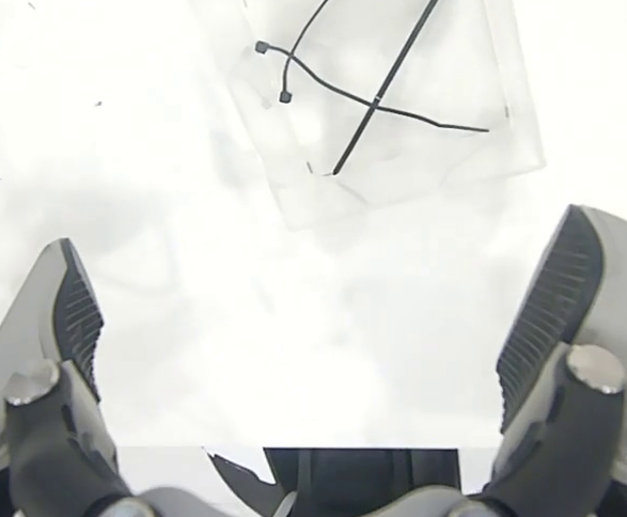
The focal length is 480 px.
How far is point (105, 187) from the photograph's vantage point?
0.24 meters

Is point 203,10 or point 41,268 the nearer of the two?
point 41,268

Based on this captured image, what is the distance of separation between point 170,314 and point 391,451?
1.789 ft

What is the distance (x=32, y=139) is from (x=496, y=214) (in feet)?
0.73

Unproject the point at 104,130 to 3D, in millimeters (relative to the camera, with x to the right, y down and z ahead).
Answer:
(-100, -62, 219)

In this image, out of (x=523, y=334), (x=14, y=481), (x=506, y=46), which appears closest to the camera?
(x=14, y=481)

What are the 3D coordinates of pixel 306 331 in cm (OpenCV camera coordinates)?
(-0.4, 3.7, 26.6)

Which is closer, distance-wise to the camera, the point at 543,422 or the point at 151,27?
the point at 543,422

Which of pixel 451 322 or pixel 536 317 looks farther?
pixel 451 322

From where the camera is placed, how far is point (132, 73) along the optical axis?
0.658 feet

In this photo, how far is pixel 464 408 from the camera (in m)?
0.28

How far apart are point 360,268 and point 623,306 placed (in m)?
0.16

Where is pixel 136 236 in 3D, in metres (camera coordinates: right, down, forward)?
(-0.094, -0.013, 0.250)

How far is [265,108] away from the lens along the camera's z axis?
7.84 inches

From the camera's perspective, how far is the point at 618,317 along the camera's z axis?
0.08 meters

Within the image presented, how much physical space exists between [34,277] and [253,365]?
0.634 ft

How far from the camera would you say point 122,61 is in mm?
198

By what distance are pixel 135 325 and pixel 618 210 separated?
256 millimetres

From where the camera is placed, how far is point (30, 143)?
0.23 metres

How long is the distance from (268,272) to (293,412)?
4.05 inches

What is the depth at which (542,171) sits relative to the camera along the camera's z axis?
19.4cm

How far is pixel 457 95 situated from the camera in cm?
18.3

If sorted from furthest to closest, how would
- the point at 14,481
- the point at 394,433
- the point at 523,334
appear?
the point at 394,433 → the point at 523,334 → the point at 14,481
